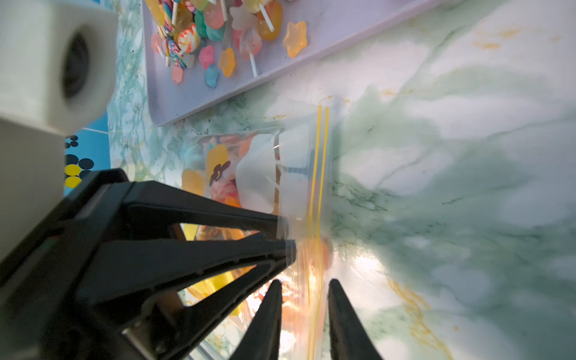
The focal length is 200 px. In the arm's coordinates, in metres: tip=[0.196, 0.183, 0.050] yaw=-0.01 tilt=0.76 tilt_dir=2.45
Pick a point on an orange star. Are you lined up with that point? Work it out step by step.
Orange star: pixel (295, 41)
Spot straight below the gripper: (340, 259)
Gap right in the image: about -0.029 m
Gap up in the image: about 0.136 m
Image right, in the arm's axes = (cos(yaw), sin(yaw)) = (cos(-0.01), sin(-0.01)) = (1.000, -0.010)
Image up, in the arm's axes = (-sin(yaw), cos(yaw)) = (0.010, 1.000)
Move = gap right * image right + gap up * image up = -0.029 * (1.000, -0.010) + 0.136 * (0.010, 1.000) = (-0.028, 0.136) m
Goal = tip + move = (0.196, 0.183) + (-0.028, 0.136) = (0.168, 0.319) m
Length of the move = sqrt((-0.028)^2 + 0.136^2) = 0.139 m
Lined up (within 0.02 m)? 0.139 >= 0.02, so no
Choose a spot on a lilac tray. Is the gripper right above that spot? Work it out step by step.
Lilac tray: pixel (339, 24)
Spot straight below the gripper: (340, 259)
Gap right in the image: about 0.001 m
Gap up in the image: about 0.137 m
Image right, in the arm's axes = (cos(yaw), sin(yaw)) = (cos(-0.01), sin(-0.01)) = (1.000, -0.010)
Image up, in the arm's axes = (-sin(yaw), cos(yaw)) = (0.010, 1.000)
Move = gap right * image right + gap up * image up = 0.001 * (1.000, -0.010) + 0.137 * (0.010, 1.000) = (0.002, 0.137) m
Goal = tip + move = (0.196, 0.183) + (0.002, 0.137) = (0.198, 0.320) m
Length of the move = sqrt(0.002^2 + 0.137^2) = 0.137 m
Lined up (within 0.02 m)? 0.137 >= 0.02, so no
